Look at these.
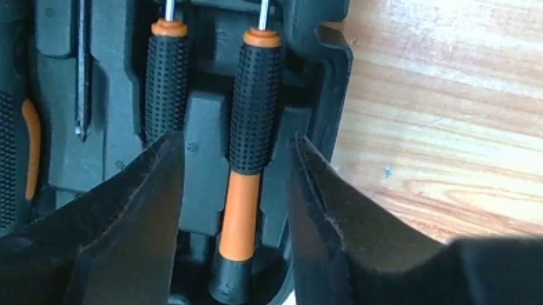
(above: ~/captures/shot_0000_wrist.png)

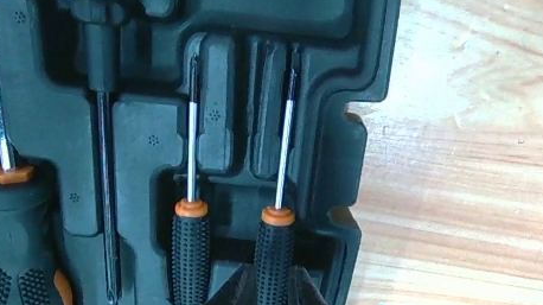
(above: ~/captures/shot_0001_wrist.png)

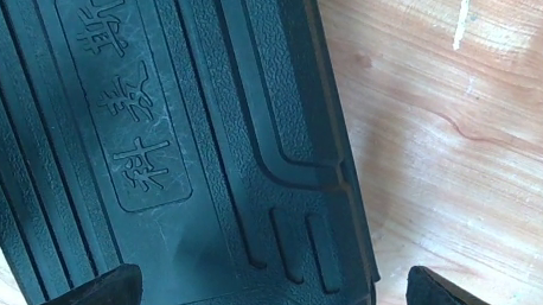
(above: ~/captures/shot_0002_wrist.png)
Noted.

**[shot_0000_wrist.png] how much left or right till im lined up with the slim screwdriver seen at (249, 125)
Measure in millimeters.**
right 4 mm

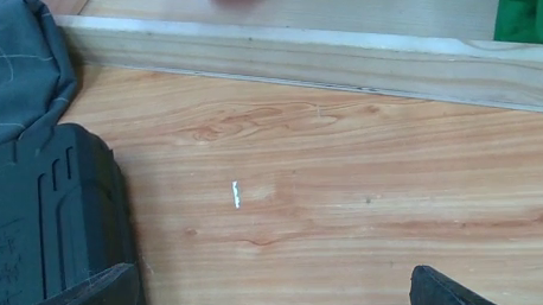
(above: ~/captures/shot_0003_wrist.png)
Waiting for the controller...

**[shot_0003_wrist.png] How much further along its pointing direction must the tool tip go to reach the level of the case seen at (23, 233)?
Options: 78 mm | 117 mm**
117 mm

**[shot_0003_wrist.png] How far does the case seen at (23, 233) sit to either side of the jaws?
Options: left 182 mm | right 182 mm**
left 182 mm

